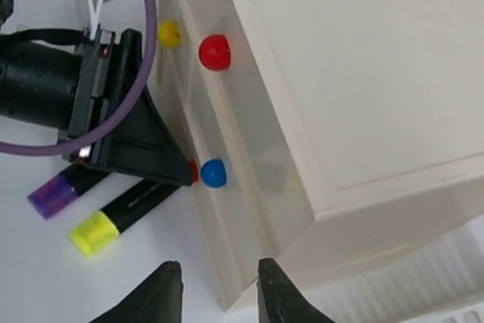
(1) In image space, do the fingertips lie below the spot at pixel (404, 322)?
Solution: no
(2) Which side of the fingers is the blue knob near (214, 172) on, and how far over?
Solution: left: 0.9 cm
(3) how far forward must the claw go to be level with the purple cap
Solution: about 19.6 cm
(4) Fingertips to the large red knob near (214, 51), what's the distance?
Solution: about 15.4 cm
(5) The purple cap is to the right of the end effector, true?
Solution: no
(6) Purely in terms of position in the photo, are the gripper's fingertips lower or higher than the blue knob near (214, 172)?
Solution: lower
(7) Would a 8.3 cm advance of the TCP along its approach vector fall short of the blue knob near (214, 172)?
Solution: yes
